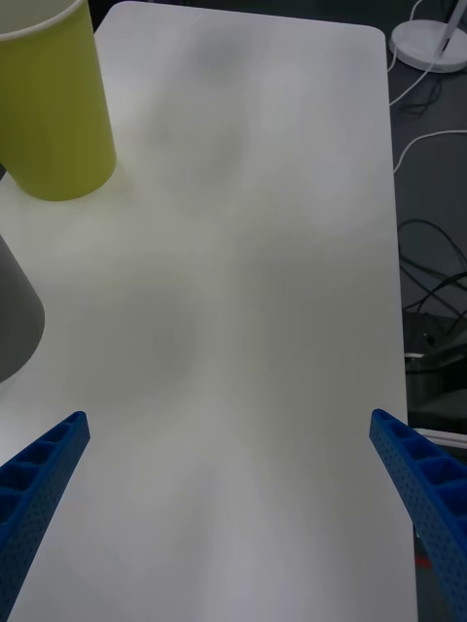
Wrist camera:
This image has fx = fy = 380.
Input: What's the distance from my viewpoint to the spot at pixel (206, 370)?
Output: From the lens, the spot at pixel (206, 370) is about 44.6 cm away.
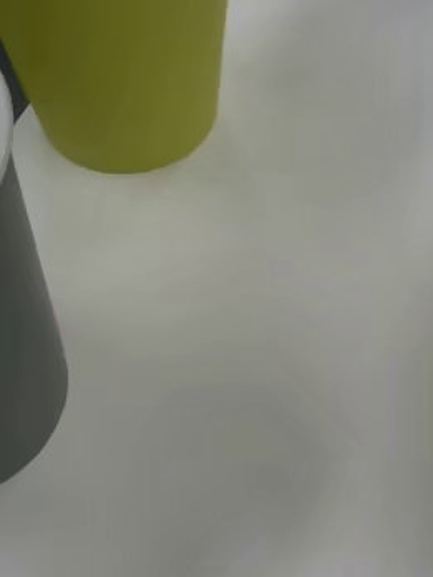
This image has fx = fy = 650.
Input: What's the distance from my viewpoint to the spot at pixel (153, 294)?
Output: From the lens, the spot at pixel (153, 294) is about 50.1 cm away.
